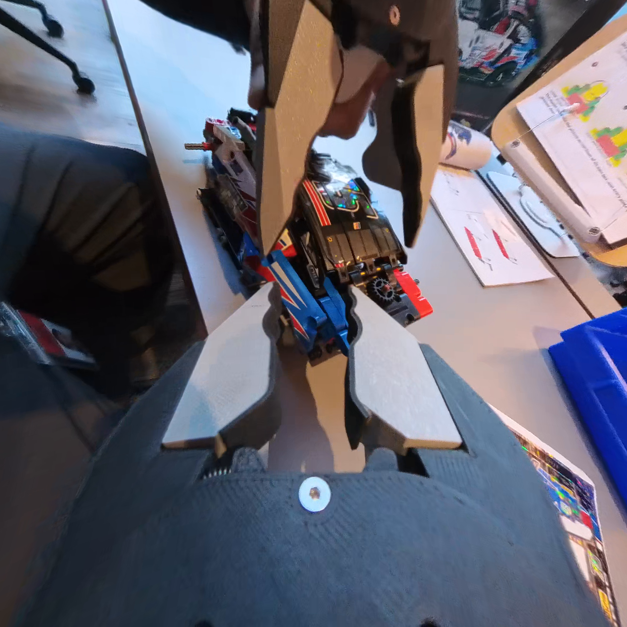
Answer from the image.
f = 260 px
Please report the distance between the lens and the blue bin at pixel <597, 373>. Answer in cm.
The depth of the blue bin at pixel <597, 373> is 27.9 cm.

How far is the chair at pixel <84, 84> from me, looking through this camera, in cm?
The chair at pixel <84, 84> sits 104.6 cm from the camera.

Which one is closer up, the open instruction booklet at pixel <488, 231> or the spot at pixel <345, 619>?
Out of the open instruction booklet at pixel <488, 231> and the spot at pixel <345, 619>, closest to the camera is the spot at pixel <345, 619>.

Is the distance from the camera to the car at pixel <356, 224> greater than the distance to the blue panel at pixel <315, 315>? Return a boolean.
True

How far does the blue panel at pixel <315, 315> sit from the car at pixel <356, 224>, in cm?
A string stretched from the car at pixel <356, 224> to the blue panel at pixel <315, 315> would measure 7.0 cm.

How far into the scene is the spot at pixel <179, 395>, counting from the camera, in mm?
The spot at pixel <179, 395> appears at a camera distance of 73 mm.

